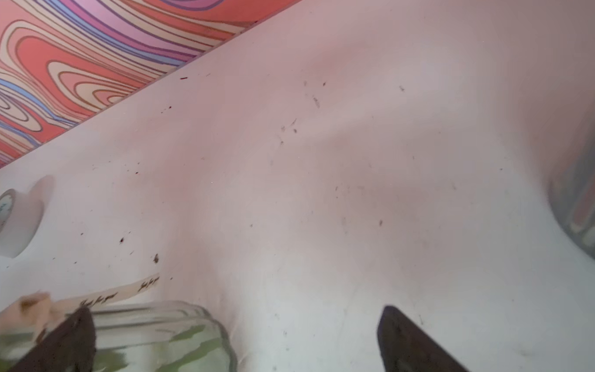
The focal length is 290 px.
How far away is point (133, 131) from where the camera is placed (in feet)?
1.370

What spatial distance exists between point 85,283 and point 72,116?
1.235ft

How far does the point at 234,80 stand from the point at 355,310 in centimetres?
27.9

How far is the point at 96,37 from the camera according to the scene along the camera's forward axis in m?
0.400

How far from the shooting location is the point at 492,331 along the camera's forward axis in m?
0.196

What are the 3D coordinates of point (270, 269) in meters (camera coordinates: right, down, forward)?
(-0.026, 0.064, 0.253)

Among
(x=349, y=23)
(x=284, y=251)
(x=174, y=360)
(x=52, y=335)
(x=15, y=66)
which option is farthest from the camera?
(x=15, y=66)

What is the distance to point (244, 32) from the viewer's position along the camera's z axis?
0.404 meters

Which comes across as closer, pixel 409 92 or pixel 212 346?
pixel 212 346

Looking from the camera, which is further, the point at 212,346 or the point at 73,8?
the point at 73,8

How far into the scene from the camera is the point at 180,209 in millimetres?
315

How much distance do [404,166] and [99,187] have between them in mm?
403

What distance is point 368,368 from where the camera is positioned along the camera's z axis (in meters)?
0.207

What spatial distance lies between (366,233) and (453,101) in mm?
118

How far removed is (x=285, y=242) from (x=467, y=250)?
12.4 cm

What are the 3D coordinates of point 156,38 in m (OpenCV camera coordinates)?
(-0.226, -0.222, 0.419)

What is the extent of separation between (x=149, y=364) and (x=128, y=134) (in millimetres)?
355

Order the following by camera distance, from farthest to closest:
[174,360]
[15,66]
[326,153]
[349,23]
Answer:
[15,66] → [349,23] → [326,153] → [174,360]

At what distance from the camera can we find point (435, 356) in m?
0.083

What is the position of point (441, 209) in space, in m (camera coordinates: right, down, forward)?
(0.095, 0.013, 0.227)

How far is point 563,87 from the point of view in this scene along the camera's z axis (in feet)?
0.753

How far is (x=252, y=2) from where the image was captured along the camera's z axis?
395mm

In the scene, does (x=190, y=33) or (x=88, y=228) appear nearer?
(x=88, y=228)
